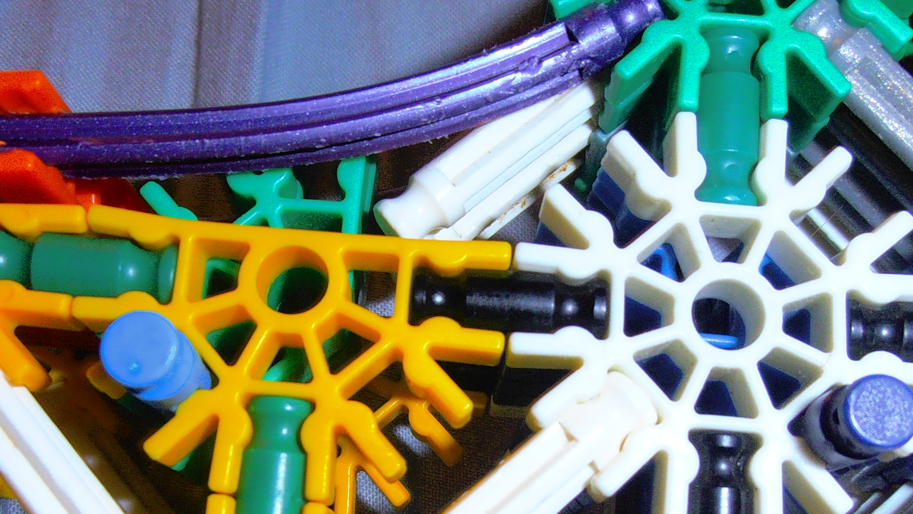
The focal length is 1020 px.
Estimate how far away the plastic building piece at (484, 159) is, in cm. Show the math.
Edges: (389, 233), (591, 82)
Physical size ≈ 2.5 cm
Size in pixels = √((591 − 389)² + (233 − 82)²) = 252 px
Depth = focal length × physical size / size in pixels = 1020 × 2.5 / 252 = 10.1 cm
